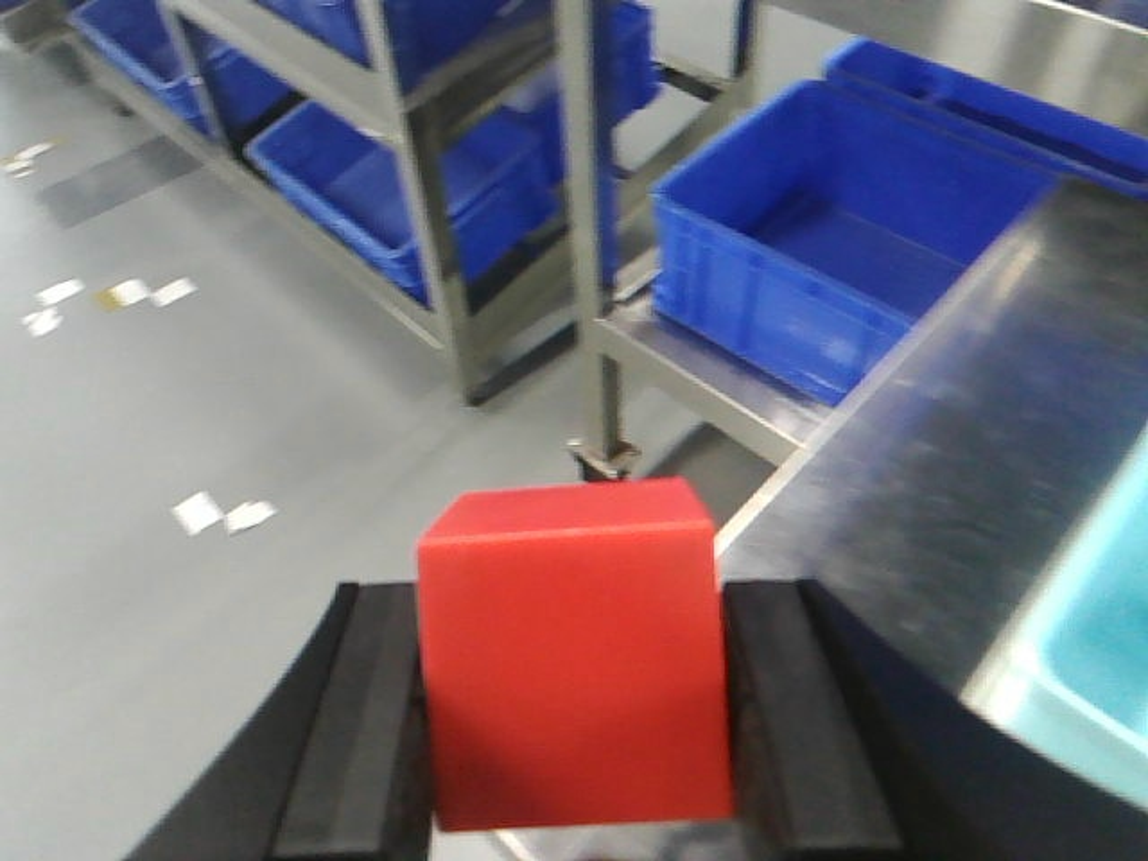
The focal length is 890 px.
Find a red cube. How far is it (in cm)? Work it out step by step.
Position in the image: (571, 608)
Edge pixels: (562, 487), (583, 822)
Apparent size = √((583 - 562)² + (822 - 487)²) = 336 px
Physical size ≈ 4.1 cm
Distance from the camera = focal length · physical size / apparent size = 890 · 4.1 / 336 = 10.9 cm
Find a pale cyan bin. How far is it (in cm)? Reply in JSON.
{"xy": [1043, 686], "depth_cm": 25.7}
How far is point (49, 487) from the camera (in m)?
1.410
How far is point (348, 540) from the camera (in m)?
1.319
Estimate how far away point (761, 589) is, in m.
0.111
